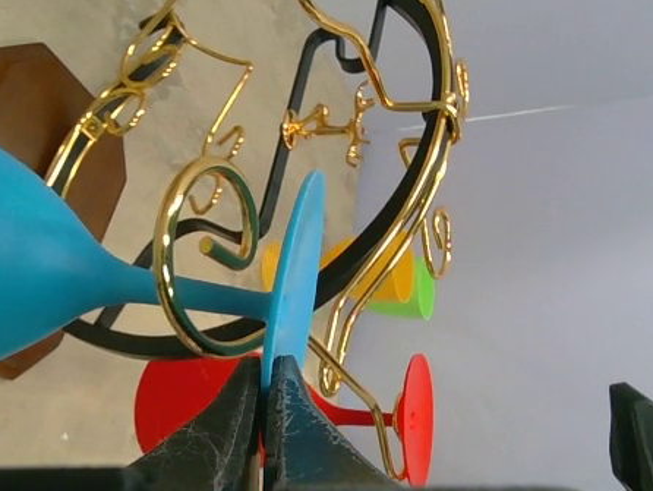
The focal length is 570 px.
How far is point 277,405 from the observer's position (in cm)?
10.5

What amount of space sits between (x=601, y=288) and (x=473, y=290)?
18.2 centimetres

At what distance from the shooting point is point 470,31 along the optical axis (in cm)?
85.1

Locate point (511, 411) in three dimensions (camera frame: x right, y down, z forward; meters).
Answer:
(0.268, 0.240, 0.824)

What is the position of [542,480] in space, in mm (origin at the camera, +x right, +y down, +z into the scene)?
(295, 321, 774)

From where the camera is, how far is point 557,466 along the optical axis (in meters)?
0.774

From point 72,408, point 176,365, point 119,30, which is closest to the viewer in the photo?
point 176,365

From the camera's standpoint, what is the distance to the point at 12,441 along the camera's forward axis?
36.4 centimetres

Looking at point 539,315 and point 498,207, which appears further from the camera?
point 498,207

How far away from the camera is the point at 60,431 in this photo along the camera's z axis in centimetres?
40.1

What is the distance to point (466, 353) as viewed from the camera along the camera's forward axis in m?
0.881

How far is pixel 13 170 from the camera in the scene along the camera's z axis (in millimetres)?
125

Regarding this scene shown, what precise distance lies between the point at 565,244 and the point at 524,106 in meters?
0.260

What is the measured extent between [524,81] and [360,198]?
13.20 inches

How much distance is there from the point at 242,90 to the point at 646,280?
2.037 ft

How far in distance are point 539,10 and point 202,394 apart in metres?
0.727

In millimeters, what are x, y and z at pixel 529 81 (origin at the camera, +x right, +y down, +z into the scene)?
(325, -262, 939)

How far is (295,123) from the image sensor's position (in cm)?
31.1

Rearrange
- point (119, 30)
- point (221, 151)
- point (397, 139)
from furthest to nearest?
1. point (397, 139)
2. point (221, 151)
3. point (119, 30)

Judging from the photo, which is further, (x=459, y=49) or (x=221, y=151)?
(x=459, y=49)

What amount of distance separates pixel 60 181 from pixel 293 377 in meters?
0.319

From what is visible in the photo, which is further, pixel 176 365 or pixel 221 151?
pixel 221 151

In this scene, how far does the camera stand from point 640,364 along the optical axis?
0.786 meters
